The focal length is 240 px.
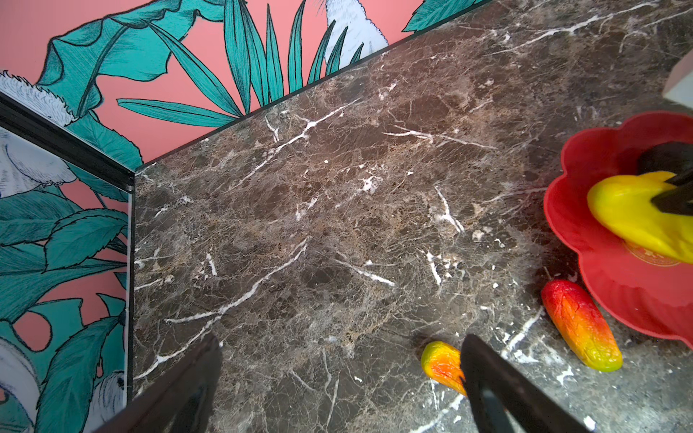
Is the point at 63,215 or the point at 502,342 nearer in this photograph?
the point at 502,342

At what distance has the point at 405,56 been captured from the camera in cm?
47.1

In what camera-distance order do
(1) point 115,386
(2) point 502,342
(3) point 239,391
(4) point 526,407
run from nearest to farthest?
1. (4) point 526,407
2. (2) point 502,342
3. (3) point 239,391
4. (1) point 115,386

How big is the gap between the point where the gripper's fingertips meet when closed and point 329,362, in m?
0.228

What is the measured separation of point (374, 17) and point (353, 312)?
19.61 inches

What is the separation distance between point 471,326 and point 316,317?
0.185 m

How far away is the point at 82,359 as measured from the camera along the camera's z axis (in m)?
0.335

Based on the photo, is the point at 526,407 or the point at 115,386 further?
the point at 115,386

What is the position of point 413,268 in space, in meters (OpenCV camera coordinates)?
(0.093, 0.070, 0.314)

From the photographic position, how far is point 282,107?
479 mm

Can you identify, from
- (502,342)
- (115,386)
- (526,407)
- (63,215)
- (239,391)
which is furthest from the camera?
(63,215)

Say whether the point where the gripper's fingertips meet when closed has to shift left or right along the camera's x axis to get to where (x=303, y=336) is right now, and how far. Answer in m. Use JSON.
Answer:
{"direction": "left", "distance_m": 0.049}

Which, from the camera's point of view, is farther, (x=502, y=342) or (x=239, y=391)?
(x=239, y=391)

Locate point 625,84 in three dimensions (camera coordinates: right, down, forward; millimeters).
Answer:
(421, -175, 359)

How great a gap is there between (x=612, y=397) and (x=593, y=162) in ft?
0.736

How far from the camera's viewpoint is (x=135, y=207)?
0.453 meters

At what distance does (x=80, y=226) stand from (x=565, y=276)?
2.304 feet

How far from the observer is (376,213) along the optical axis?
35.3 cm

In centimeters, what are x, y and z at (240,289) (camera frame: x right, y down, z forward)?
(-14.4, 10.6, 34.6)

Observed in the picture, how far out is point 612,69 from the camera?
1.221 ft

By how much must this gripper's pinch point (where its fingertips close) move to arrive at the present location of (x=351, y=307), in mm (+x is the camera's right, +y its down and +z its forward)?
(12, 65, 214)

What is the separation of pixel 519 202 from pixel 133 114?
0.640m

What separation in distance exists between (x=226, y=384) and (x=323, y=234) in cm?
21.3

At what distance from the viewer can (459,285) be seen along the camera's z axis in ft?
0.972

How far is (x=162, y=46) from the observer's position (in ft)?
1.256

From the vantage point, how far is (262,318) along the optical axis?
0.325 meters

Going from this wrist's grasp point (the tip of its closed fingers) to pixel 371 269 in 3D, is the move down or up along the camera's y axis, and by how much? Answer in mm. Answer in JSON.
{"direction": "down", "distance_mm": 22}
